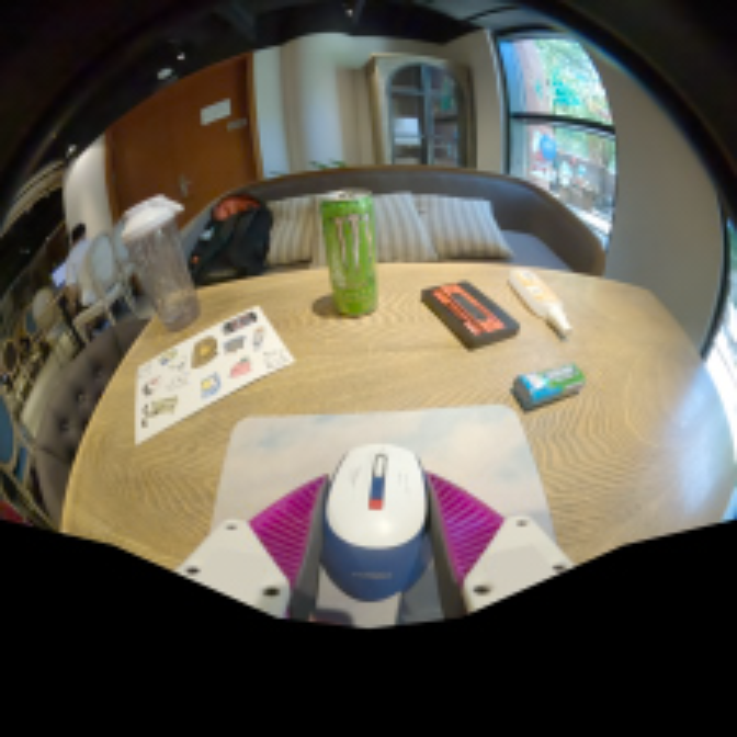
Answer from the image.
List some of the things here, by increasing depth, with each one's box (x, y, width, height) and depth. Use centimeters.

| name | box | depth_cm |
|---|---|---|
| grey mouse pad | [211, 405, 345, 223] | 21.8 |
| clear plastic pitcher | [122, 194, 79, 138] | 26.4 |
| green drink can | [319, 191, 59, 125] | 27.5 |
| white sticker sheet | [135, 306, 158, 138] | 33.0 |
| black and red cassette tape | [421, 283, 99, 66] | 33.6 |
| white glue bottle | [510, 270, 62, 69] | 37.8 |
| striped cushion | [415, 194, 98, 66] | 99.9 |
| striped cushion | [313, 194, 125, 73] | 100.2 |
| black backpack | [188, 194, 85, 92] | 101.8 |
| striped cushion | [267, 194, 49, 73] | 110.4 |
| grey sofa | [181, 165, 424, 111] | 112.0 |

